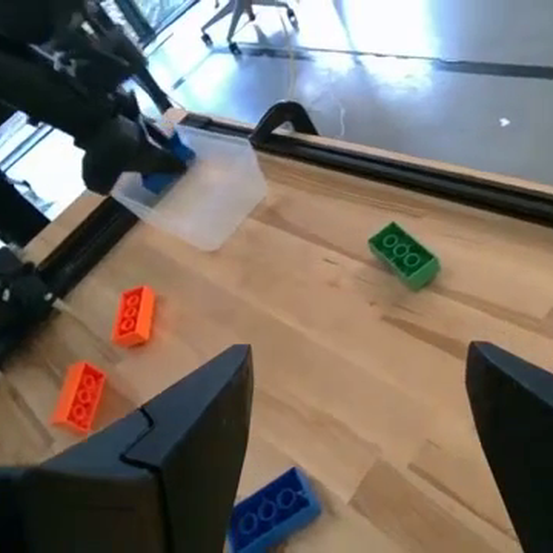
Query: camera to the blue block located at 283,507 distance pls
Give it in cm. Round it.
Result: 35
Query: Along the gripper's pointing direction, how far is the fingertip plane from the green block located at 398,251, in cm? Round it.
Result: 34
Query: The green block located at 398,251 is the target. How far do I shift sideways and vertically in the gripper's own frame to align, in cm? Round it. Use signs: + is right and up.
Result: (+6, -8)
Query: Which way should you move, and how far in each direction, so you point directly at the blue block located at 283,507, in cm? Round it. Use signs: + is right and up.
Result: (-4, -22)
